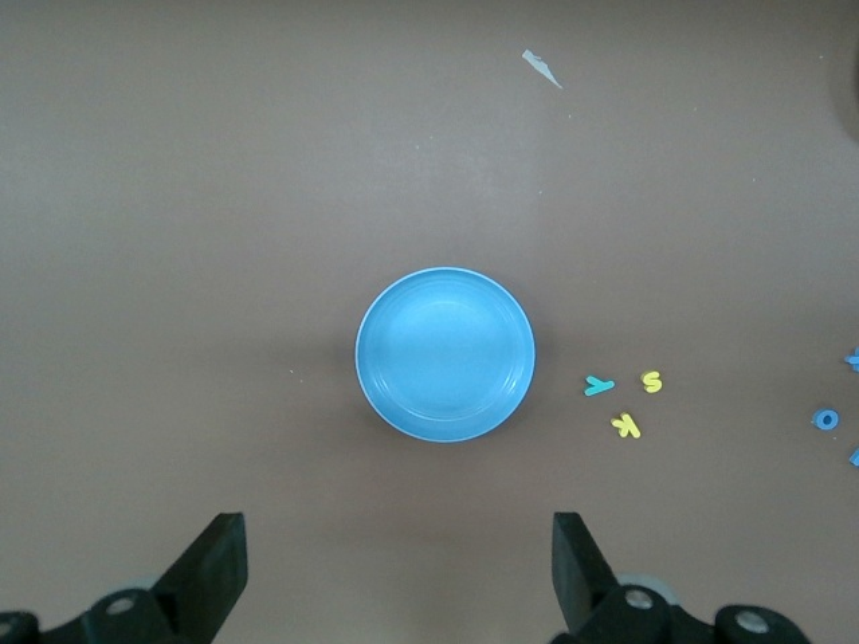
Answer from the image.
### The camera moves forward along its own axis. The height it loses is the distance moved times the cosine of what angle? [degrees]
9°

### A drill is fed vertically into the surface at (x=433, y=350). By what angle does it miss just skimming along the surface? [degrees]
89°

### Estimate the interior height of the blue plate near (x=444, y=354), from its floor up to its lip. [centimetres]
2.0 cm

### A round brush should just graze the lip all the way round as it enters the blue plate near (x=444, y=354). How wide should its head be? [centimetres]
18.6 cm

